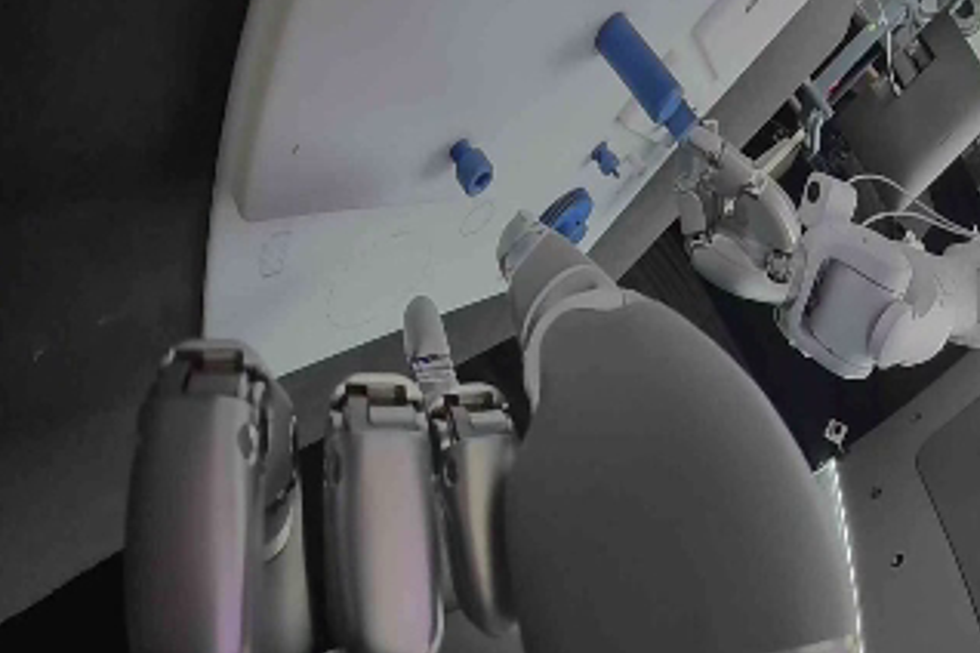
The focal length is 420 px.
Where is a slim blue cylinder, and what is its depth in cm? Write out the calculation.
Location: (651, 81)
Endpoints: (604, 22), (673, 113)
Size in the image = √((673 - 604)² + (113 - 22)²) = 114 px
Physical size ≈ 4.0 cm
Depth = focal length · physical size / size in the image = 420 · 4.0 / 114 = 14.7 cm
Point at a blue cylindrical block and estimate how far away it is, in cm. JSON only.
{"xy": [469, 164], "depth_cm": 13.8}
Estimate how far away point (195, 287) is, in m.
0.120
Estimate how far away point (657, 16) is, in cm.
17.6
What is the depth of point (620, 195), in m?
0.376
